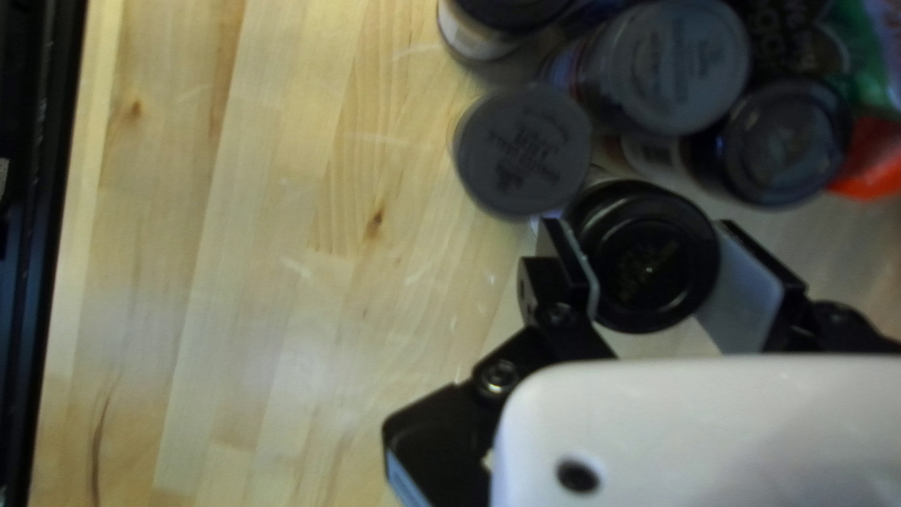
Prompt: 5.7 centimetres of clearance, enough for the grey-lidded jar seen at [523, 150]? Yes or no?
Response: yes

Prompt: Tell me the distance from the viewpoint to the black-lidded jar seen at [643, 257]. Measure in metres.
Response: The camera is 0.154 metres from the black-lidded jar seen at [643, 257].

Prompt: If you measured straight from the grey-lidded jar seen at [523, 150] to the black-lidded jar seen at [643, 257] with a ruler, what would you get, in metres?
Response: Just about 0.050 metres.

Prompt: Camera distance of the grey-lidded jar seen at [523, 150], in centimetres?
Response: It's roughly 15.2 centimetres from the lens.

